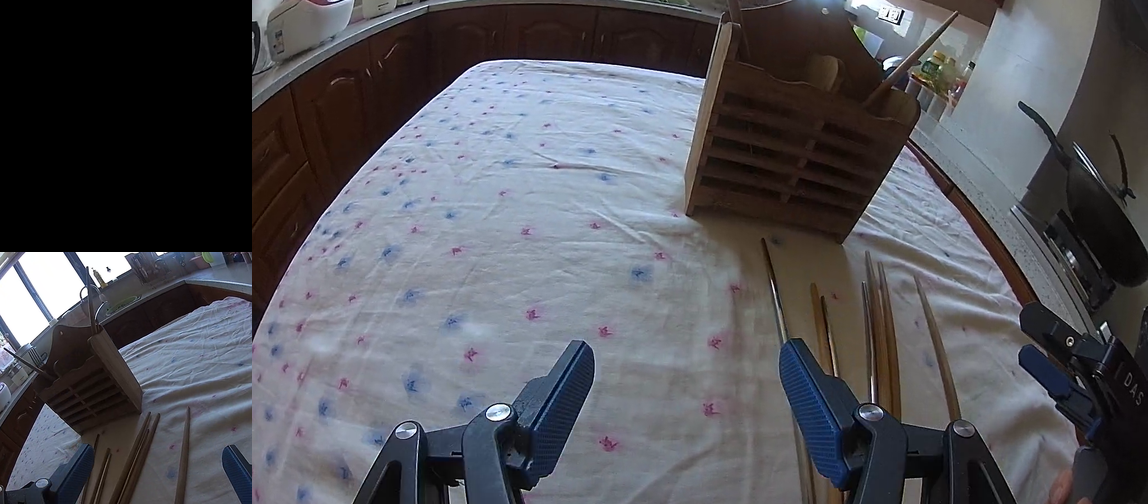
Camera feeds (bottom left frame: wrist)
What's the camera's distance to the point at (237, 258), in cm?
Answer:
About 85.6 centimeters.
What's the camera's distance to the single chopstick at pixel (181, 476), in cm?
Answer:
About 15.8 centimeters.
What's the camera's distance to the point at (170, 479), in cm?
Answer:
About 16.3 centimeters.
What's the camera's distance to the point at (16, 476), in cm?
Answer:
About 36.5 centimeters.
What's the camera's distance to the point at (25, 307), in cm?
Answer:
About 198.6 centimeters.
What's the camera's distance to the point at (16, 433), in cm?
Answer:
About 106.6 centimeters.
